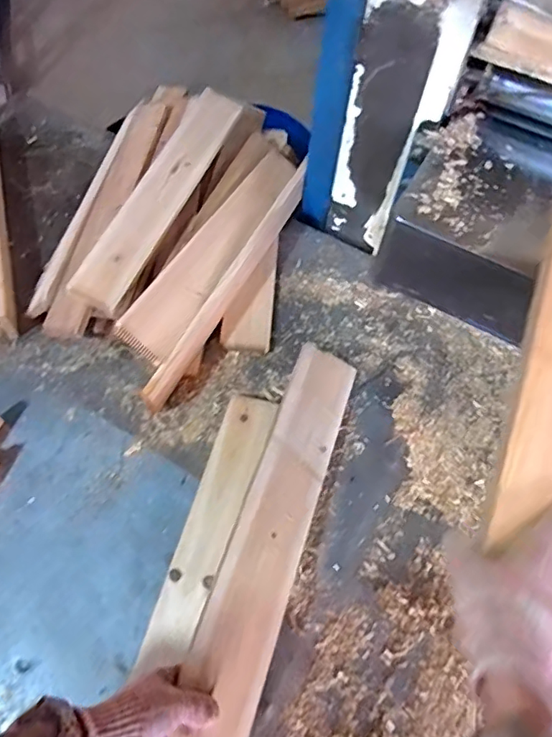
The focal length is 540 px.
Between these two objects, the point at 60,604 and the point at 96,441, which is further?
the point at 96,441

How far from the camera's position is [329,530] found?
0.72 meters

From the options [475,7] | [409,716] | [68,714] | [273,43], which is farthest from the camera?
[273,43]

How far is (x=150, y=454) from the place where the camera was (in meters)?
0.75

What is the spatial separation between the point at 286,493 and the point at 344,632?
17.3 centimetres

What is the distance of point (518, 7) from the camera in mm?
560

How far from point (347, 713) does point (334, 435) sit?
1.058 ft

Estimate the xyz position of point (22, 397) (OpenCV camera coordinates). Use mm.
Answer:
(-369, 42, 780)

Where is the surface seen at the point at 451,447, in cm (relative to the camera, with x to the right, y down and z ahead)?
(24.9, 11.1, 78.1)

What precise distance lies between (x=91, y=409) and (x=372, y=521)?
42.1 cm

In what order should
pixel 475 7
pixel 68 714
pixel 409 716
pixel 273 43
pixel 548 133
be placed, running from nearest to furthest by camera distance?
1. pixel 68 714
2. pixel 475 7
3. pixel 409 716
4. pixel 548 133
5. pixel 273 43

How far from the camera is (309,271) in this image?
921mm

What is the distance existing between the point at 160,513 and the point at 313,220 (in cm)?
55.0

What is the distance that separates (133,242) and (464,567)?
61.9 centimetres

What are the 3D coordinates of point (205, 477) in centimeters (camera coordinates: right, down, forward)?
(-9.5, 14.6, 73.4)

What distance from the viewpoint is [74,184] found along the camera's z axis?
3.176 feet

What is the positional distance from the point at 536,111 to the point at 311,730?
30.83 inches

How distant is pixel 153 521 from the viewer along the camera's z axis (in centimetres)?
71.5

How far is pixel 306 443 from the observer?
28.67 inches

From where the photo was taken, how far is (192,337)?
0.78 m

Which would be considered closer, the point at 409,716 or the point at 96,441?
the point at 409,716

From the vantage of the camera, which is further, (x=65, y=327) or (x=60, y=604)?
(x=65, y=327)

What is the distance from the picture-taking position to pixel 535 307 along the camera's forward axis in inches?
21.54
